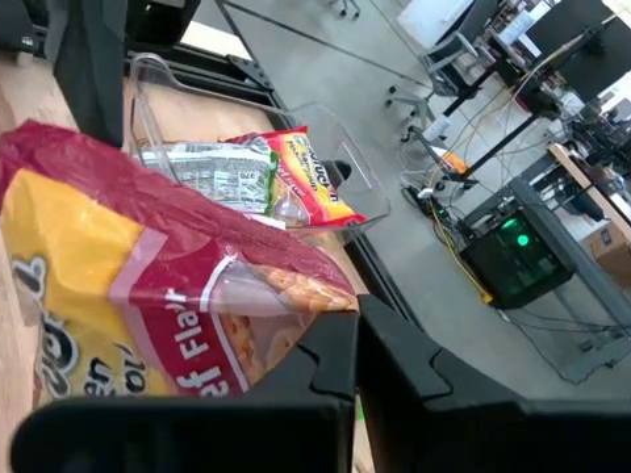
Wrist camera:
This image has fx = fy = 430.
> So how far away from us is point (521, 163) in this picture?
The depth is 3291 mm.
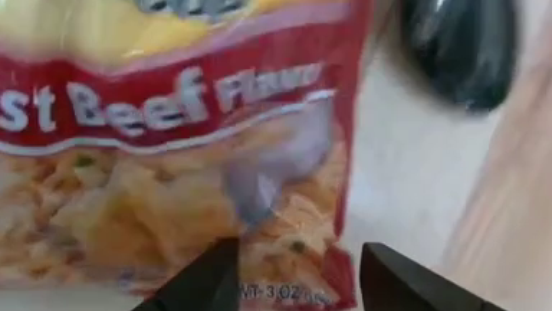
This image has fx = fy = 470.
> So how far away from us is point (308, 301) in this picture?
The depth is 106 mm.
